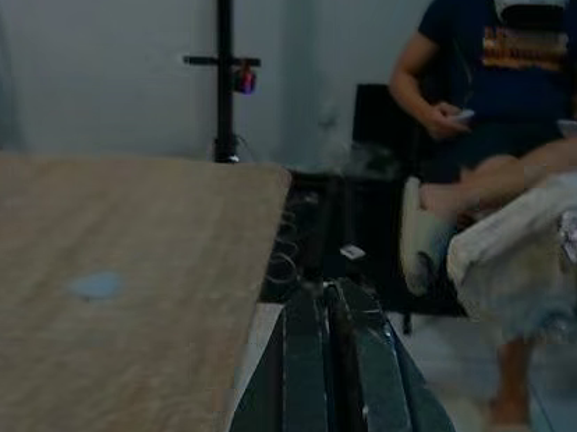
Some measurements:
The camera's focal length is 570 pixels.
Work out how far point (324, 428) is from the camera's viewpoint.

69 millimeters, roughly.

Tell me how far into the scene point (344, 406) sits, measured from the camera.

I'd estimate 74 millimeters.

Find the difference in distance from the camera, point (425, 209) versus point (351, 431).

My estimate is 937 millimeters.

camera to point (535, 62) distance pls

Estimated at 1346 millimeters.

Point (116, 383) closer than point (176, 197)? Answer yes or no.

Yes.

